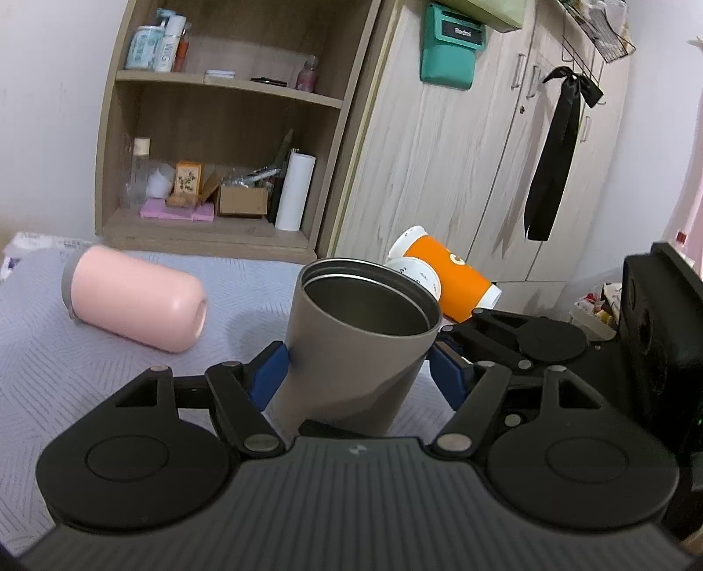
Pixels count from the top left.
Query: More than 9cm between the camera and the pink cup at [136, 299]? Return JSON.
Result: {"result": true}
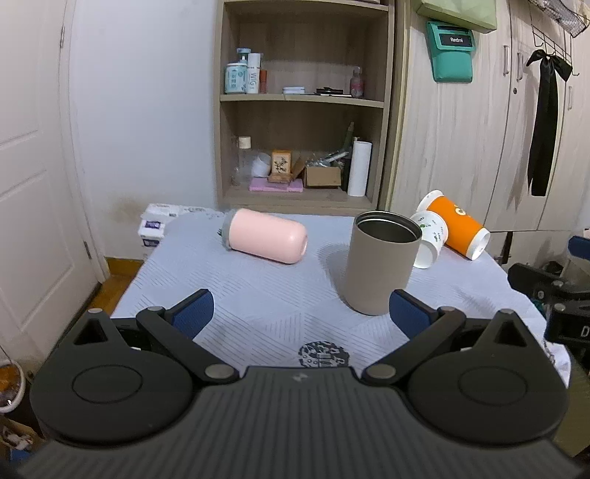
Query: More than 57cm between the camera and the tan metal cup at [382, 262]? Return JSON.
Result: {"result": false}
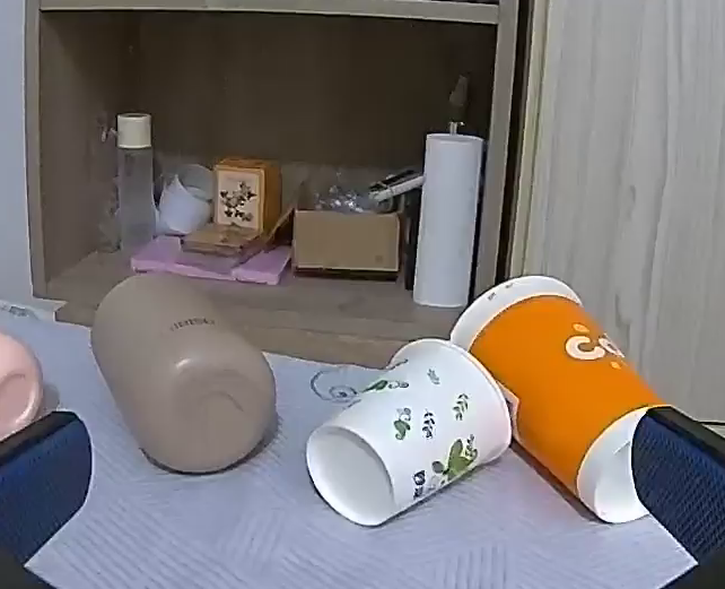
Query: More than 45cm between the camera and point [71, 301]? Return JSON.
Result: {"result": true}
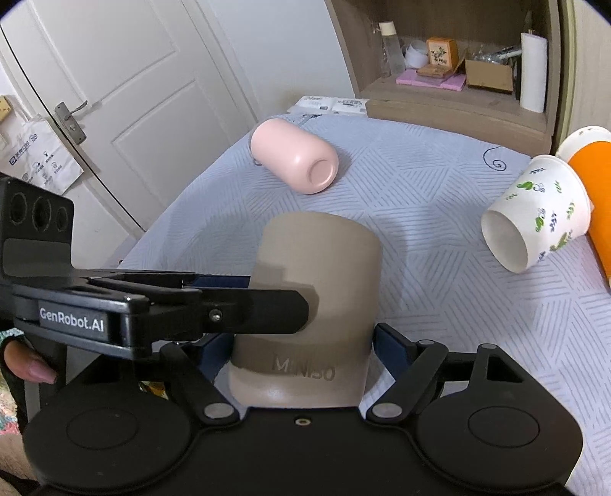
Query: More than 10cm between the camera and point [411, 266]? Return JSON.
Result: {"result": true}
